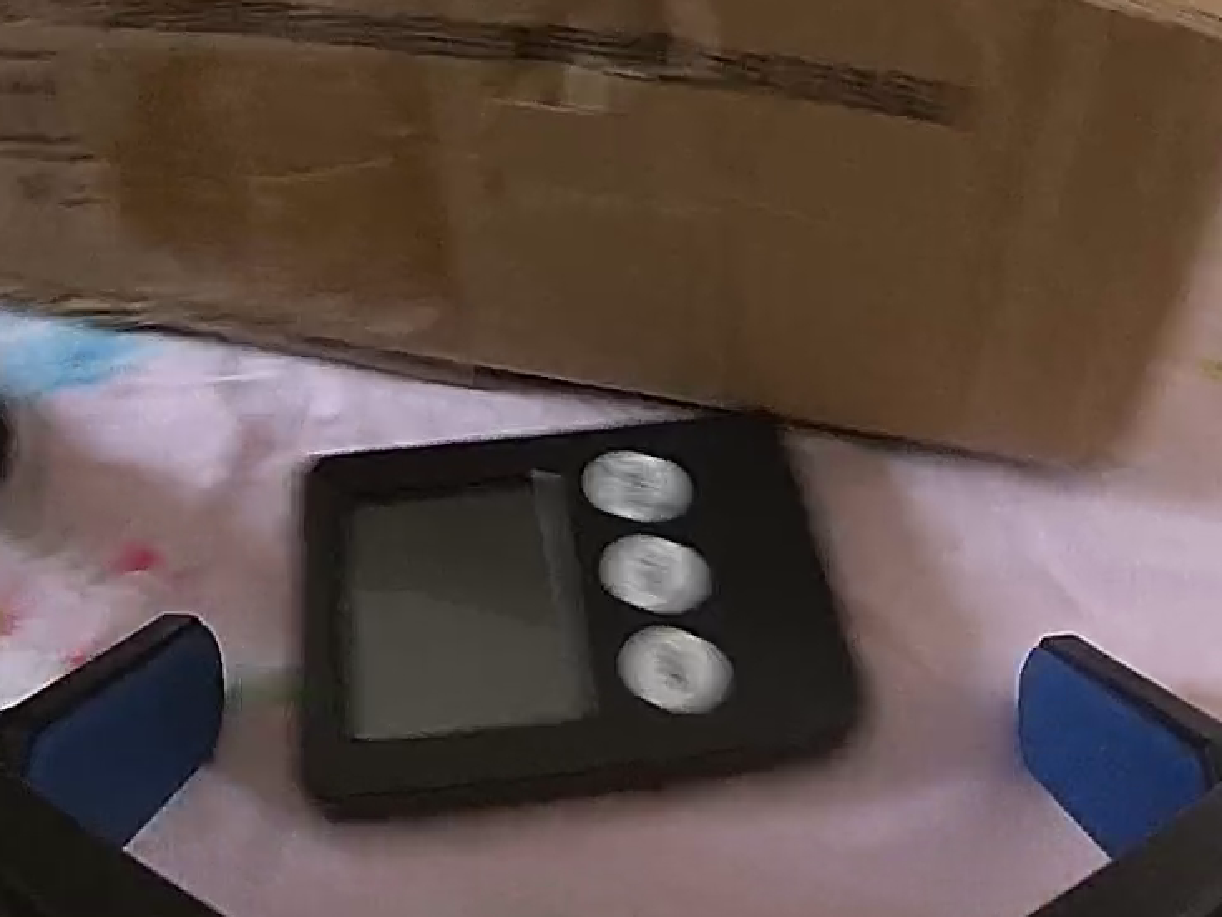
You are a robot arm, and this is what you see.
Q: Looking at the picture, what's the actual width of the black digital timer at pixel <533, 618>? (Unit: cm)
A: 7 centimetres
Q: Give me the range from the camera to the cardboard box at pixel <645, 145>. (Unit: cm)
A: 14 centimetres
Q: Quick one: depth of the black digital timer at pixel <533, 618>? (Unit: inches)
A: 6 inches
